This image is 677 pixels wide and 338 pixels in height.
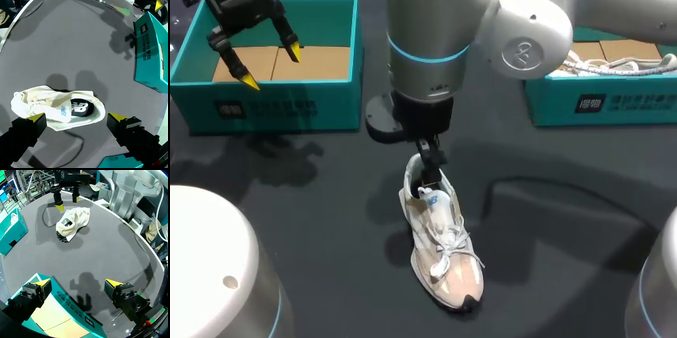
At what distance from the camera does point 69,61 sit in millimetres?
285

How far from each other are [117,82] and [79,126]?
0.716 ft

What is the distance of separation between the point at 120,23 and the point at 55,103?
18.14 inches

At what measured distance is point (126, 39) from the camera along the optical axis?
0.335m

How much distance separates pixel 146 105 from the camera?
35.3cm

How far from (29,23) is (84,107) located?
416 millimetres

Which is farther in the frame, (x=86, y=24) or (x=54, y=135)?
(x=86, y=24)

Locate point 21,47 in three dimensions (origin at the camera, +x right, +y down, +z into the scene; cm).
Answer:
(-24.2, -14.7, 25.0)

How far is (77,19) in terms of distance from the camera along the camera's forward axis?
0.293 metres

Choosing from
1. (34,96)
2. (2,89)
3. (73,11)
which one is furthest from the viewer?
(73,11)

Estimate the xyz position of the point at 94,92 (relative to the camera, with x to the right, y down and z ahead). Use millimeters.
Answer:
(35, 28, 299)

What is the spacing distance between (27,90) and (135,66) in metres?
0.438

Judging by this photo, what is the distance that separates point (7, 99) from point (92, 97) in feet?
1.062

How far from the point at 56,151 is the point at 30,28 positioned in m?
0.540

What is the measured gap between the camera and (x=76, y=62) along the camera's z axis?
0.947 ft

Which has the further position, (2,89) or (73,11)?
(73,11)

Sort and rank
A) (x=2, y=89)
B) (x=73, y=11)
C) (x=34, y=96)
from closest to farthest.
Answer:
(x=34, y=96) < (x=2, y=89) < (x=73, y=11)

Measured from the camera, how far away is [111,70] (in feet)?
1.026

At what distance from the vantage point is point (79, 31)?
11.54 inches

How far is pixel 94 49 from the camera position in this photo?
11.87 inches

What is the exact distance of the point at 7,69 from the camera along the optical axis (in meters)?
0.237

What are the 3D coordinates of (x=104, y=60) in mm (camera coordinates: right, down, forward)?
(77, -87, 308)
